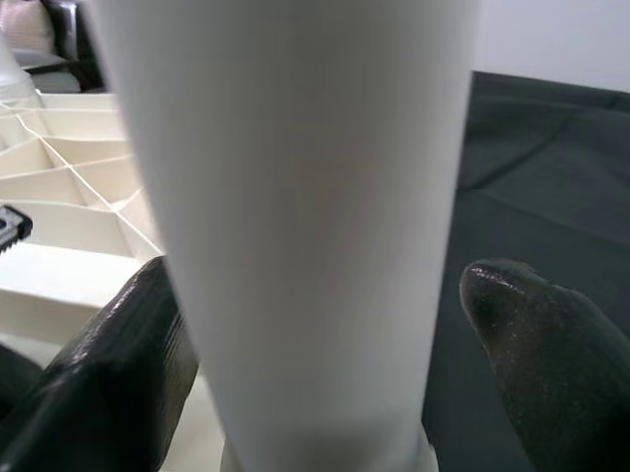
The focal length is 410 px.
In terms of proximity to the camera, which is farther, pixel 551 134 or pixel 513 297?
pixel 551 134

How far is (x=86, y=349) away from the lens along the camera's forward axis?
58mm

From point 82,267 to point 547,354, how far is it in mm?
242

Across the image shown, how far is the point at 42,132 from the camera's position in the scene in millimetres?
415

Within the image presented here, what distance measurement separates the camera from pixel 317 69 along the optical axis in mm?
41

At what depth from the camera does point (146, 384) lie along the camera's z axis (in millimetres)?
60

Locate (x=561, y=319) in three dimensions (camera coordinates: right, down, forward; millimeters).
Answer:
(41, 14, 67)

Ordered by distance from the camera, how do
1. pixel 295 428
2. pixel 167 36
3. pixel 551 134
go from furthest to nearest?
pixel 551 134, pixel 295 428, pixel 167 36

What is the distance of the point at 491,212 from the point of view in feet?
0.813

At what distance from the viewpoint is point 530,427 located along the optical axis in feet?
0.232

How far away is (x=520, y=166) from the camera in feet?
0.995

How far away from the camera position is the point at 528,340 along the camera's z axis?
7.3cm

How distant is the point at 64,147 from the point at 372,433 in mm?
363

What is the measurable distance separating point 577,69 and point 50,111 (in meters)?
0.563

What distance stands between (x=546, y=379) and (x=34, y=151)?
1.329 ft

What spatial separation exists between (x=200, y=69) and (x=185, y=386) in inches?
2.10

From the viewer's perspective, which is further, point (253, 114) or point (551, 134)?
point (551, 134)

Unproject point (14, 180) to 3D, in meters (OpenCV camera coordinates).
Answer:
(-0.216, -0.040, 0.289)

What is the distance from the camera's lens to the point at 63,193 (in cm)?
29.5

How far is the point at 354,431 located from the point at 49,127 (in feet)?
1.535

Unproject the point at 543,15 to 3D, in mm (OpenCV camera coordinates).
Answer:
(248, -239, 434)

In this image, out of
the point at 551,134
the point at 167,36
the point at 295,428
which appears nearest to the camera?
the point at 167,36

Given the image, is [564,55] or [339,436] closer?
[339,436]
